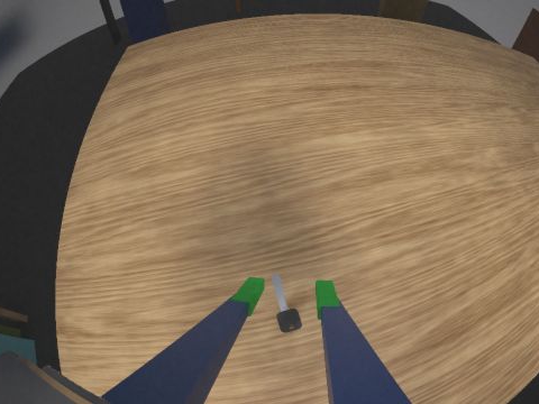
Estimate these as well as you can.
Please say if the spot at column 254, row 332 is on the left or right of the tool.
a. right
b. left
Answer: b
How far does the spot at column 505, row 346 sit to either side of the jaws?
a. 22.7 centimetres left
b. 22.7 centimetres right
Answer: b
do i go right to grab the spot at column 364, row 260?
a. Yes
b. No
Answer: a
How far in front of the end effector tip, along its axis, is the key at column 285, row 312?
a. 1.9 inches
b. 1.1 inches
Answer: a
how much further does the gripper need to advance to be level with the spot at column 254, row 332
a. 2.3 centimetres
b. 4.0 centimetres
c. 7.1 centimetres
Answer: b
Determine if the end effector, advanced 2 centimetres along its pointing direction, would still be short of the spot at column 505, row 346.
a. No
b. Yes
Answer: b
